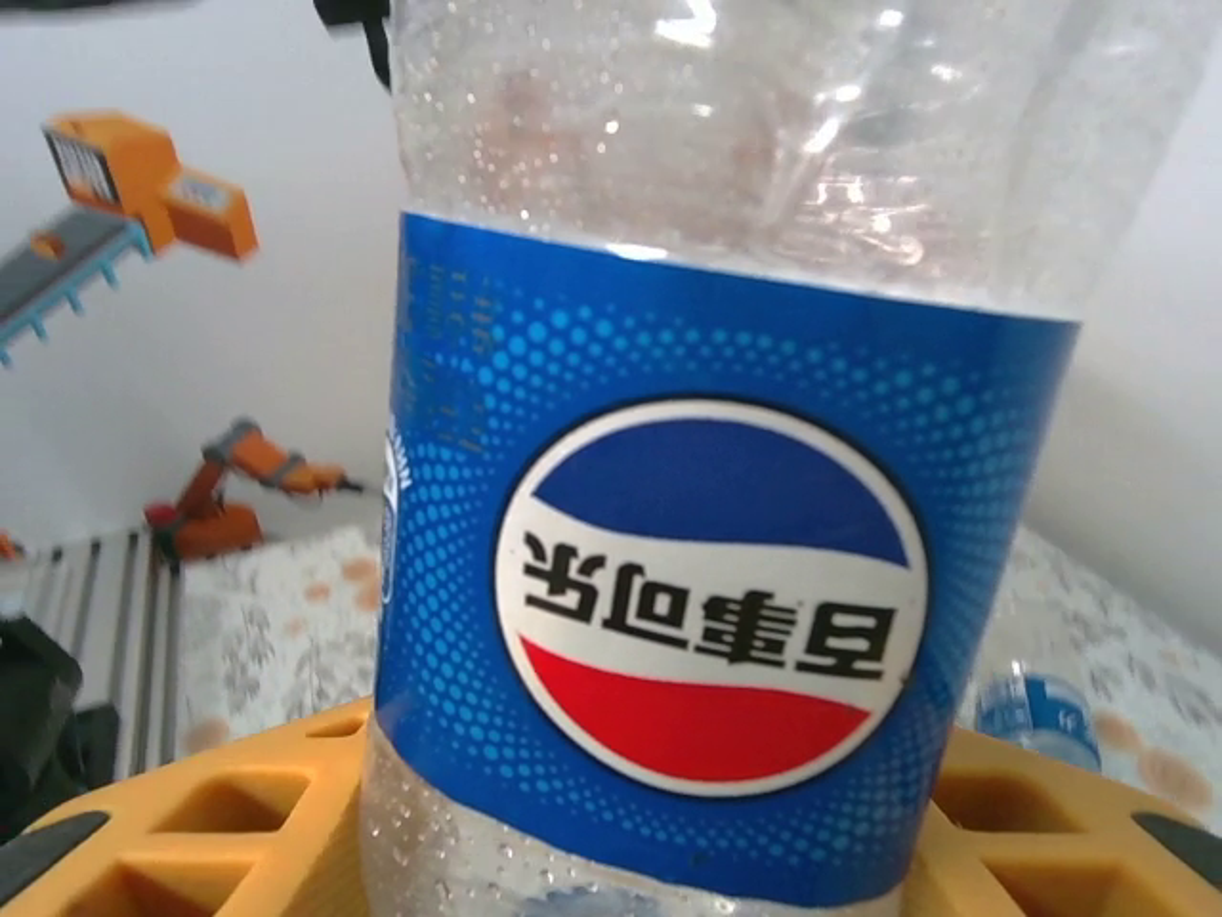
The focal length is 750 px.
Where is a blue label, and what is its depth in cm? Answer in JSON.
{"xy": [707, 507], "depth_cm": 4.7}
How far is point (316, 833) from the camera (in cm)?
6.2
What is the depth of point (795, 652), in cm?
4.9
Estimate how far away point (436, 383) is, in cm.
5.2
